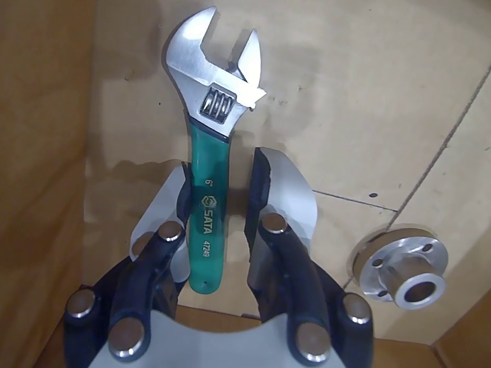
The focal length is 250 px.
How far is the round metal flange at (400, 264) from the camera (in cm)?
14.1
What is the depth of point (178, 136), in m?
0.123
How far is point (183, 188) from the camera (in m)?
0.111
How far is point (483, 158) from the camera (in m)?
0.125
